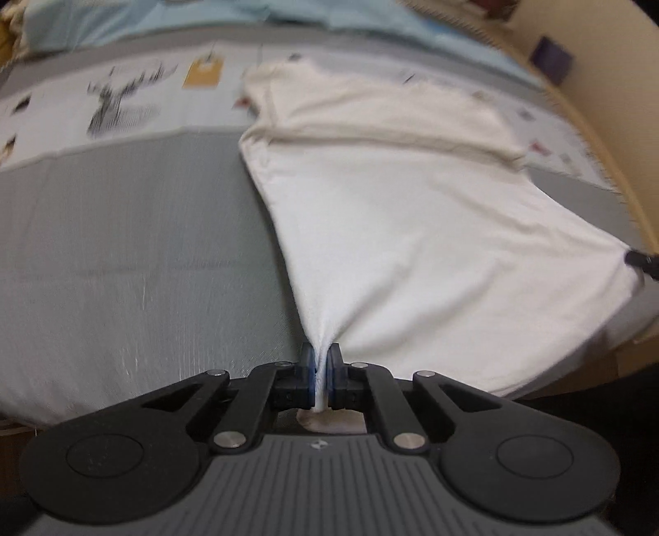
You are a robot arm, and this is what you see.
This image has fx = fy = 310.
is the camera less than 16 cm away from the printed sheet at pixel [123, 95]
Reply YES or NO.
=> NO
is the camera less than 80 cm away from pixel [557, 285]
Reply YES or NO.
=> YES
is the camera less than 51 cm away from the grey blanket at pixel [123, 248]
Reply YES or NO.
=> YES
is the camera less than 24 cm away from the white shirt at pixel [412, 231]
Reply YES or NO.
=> NO
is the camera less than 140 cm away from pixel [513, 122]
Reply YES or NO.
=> YES
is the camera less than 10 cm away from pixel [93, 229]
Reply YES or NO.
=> NO
